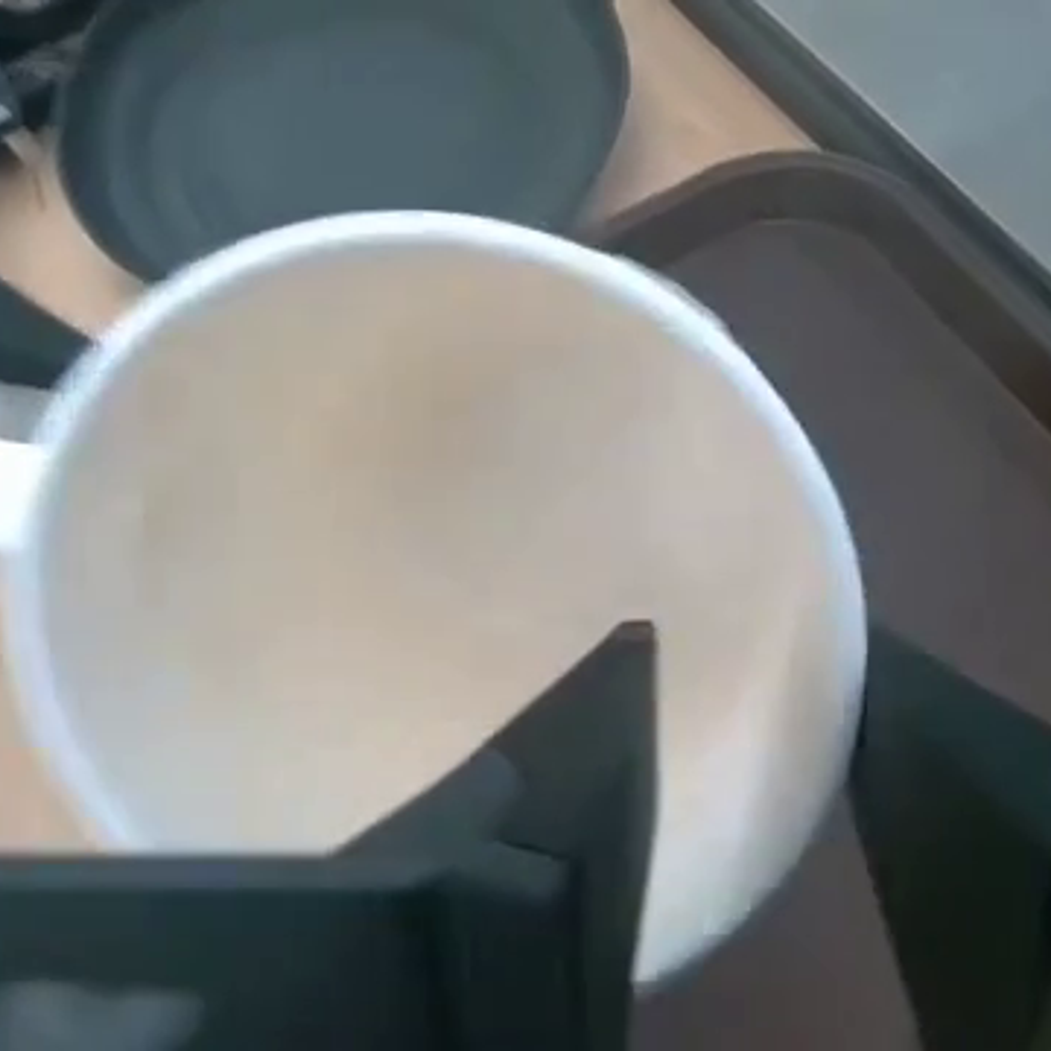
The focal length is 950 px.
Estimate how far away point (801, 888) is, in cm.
30.0
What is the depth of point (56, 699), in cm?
8.8
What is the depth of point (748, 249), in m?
0.408
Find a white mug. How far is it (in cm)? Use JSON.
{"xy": [418, 451], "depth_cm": 11.5}
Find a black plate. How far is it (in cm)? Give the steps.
Position in the image: (264, 115)
Edges: (59, 138), (614, 138)
Apparent span = 614 - 59 = 555 px
Real span ≈ 24.0 cm
Depth = focal length · real span / apparent span = 950 · 24.0 / 555 = 41.1 cm
